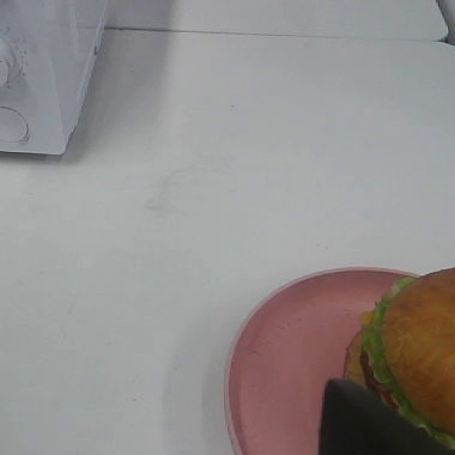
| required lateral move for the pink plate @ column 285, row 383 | right |
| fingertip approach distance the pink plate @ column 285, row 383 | 22.7 cm |
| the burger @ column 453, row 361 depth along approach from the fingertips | 19.1 cm |
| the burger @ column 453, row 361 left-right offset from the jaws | 17.1 cm to the right |
